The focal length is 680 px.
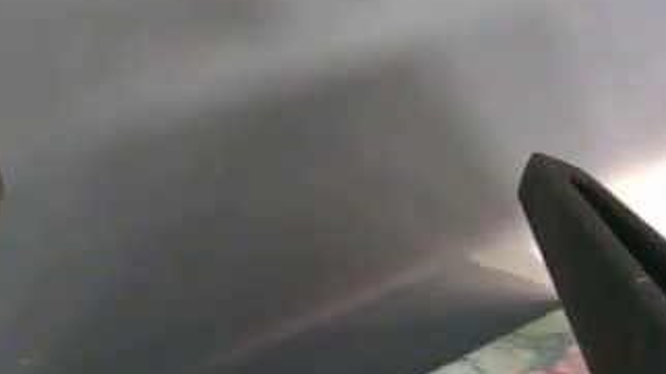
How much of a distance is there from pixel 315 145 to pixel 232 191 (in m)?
0.023

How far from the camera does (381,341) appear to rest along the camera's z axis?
0.567 ft

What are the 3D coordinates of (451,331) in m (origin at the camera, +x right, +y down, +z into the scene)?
(0.030, 0.038, 0.181)

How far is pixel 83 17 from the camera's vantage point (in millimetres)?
138

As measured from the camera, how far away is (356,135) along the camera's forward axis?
167mm

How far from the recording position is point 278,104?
6.18 inches

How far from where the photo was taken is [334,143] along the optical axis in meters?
0.164

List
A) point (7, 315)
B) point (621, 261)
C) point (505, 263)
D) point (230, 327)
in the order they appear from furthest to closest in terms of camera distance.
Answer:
point (505, 263) → point (230, 327) → point (7, 315) → point (621, 261)

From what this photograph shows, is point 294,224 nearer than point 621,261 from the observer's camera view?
No

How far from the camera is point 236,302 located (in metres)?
0.155

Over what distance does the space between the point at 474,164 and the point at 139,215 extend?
0.287ft

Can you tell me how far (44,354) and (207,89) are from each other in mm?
67

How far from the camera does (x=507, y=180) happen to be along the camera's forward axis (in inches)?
7.38

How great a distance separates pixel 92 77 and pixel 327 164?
0.192 feet

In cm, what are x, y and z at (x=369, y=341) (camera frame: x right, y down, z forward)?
(0.8, 3.9, 17.1)

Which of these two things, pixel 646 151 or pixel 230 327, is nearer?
pixel 230 327

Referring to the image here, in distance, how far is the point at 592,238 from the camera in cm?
10.9

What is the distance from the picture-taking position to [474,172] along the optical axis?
0.599 feet

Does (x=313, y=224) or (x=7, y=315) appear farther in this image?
(x=313, y=224)

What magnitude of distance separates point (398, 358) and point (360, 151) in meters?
0.053

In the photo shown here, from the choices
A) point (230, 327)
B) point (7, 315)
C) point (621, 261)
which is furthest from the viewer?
point (230, 327)

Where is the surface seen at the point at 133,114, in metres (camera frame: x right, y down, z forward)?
(-0.043, -0.015, 0.142)
